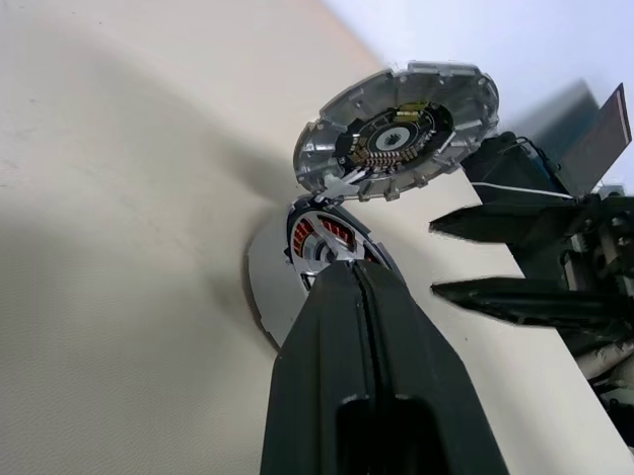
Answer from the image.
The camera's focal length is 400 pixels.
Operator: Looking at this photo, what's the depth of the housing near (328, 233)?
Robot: 19.4 centimeters
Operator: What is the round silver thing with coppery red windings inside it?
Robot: An opened electric motor
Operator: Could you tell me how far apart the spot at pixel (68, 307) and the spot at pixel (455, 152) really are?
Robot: 17.2 centimeters
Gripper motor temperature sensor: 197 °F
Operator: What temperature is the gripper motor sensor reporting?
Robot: 197 °F
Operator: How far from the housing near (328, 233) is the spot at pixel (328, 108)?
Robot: 6.5 centimeters
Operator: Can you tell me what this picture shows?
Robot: A dark gripper reaches toward an opened motor on a pale table, with its round cover tilted up above it.
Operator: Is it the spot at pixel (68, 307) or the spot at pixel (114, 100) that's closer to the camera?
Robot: The spot at pixel (68, 307)
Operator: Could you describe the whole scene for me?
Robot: An opened silver motor sits on a pale, off-white surface, with its round cover tilted above it to show a circuit board inside. Dark gripper fingers come up from the bottom of the view, and another pair of black gripper fingers reaches in from the right. Dark equipment and a white cable are visible past the table's edge.
